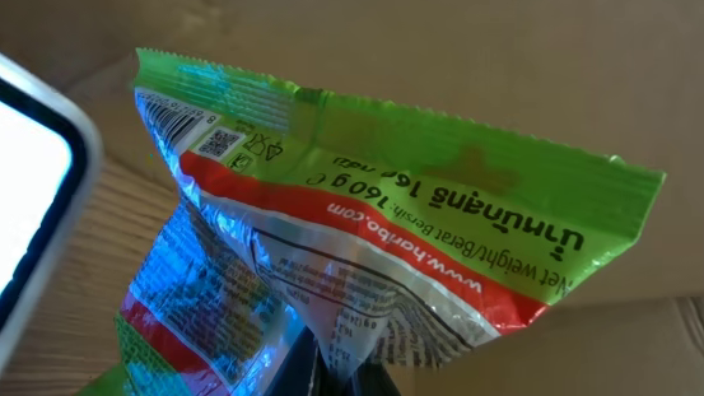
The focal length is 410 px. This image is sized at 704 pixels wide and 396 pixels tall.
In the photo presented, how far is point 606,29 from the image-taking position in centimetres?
21.5

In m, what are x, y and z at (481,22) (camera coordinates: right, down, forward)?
(0.063, -0.086, 0.204)

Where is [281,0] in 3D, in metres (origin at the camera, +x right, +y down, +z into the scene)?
(-0.032, -0.089, 0.185)

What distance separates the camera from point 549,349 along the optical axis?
2.092 ft

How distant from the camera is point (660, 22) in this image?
0.699ft

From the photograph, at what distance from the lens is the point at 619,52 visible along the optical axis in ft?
0.75

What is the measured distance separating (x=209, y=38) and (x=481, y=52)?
0.14 metres

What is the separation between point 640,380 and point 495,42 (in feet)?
1.91

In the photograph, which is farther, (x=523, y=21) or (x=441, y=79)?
(x=441, y=79)

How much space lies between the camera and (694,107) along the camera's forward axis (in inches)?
10.78

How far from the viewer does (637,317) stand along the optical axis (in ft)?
1.97

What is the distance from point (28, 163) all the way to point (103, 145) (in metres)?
0.13

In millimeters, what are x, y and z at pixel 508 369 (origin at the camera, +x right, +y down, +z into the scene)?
(243, 268, 652)

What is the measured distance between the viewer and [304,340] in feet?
0.26

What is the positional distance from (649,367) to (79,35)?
72.7cm

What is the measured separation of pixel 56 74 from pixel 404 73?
18.6 centimetres

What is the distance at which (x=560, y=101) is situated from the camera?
0.851 ft

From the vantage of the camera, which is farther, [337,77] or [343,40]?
[337,77]

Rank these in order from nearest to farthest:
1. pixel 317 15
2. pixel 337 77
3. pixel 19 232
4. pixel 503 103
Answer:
pixel 19 232, pixel 317 15, pixel 337 77, pixel 503 103

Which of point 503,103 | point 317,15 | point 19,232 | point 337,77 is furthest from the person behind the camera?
point 503,103

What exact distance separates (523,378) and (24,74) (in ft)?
2.31

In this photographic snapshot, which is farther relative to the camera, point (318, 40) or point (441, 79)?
point (441, 79)

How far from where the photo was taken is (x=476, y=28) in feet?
0.68
